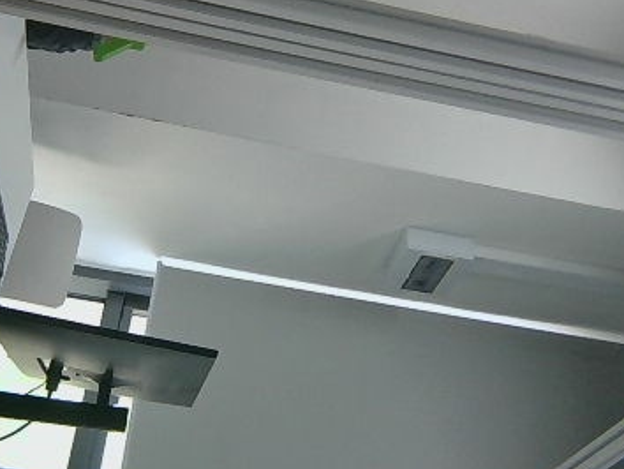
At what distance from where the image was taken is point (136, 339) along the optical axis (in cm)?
111.0

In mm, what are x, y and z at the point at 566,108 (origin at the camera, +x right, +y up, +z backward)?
(193, 96, -634)

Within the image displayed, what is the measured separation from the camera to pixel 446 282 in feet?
10.414

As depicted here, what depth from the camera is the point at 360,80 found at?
61.8 centimetres

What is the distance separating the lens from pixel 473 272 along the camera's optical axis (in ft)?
10.187

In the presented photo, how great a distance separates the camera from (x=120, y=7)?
1.884 ft

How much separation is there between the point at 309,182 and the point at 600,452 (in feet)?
5.483

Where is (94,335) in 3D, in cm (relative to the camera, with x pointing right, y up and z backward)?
(-29.6, -13.8, -110.4)

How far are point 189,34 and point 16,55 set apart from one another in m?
1.039

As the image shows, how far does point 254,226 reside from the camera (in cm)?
298.3

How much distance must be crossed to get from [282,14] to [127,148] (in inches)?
85.54

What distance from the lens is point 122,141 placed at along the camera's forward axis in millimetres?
2642

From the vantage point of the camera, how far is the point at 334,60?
1.986ft

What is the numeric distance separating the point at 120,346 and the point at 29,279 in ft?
4.746

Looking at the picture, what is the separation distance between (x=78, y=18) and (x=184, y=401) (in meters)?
0.986

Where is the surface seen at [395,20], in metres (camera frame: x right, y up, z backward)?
(0.060, 0.153, -0.587)

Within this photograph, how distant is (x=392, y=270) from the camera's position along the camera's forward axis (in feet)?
10.164
